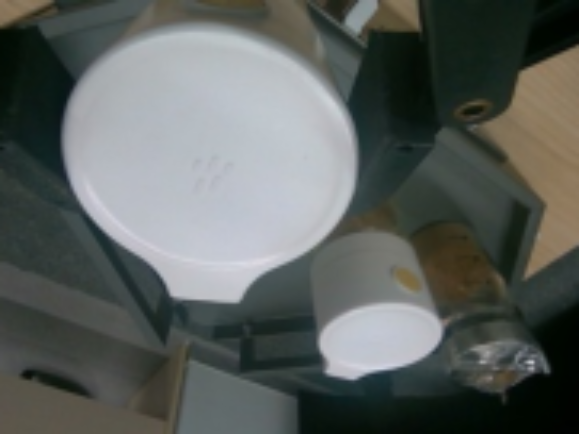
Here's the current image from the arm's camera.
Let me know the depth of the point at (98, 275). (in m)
approx. 1.483 m
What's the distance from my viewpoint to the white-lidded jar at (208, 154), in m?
approx. 0.078 m
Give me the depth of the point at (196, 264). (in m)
approx. 0.100 m
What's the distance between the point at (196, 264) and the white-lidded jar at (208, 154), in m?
approx. 0.034 m
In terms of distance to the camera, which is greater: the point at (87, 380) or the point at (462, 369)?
the point at (87, 380)
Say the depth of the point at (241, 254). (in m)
approx. 0.097 m
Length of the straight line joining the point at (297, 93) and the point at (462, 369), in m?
approx. 0.274 m
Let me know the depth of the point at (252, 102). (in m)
approx. 0.072 m
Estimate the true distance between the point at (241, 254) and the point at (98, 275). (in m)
approx. 1.585 m
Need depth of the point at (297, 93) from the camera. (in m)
approx. 0.071 m
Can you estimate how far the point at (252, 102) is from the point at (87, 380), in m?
approx. 2.335 m
